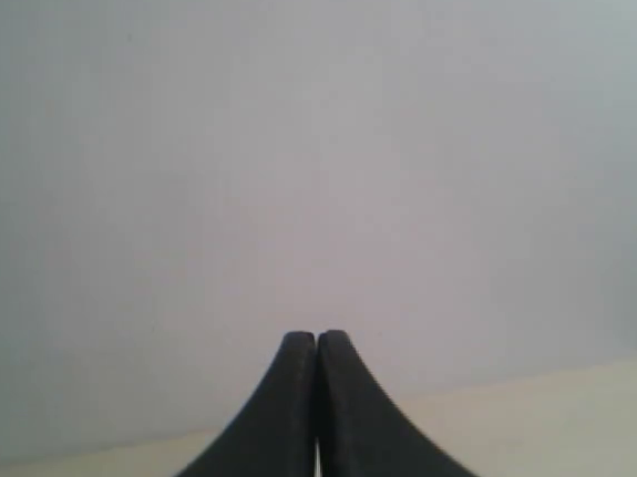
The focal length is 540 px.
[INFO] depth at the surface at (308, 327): 711 mm
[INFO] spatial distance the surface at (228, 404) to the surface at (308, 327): 157 mm
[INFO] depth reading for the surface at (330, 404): 90 mm
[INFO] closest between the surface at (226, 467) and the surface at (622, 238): the surface at (226, 467)
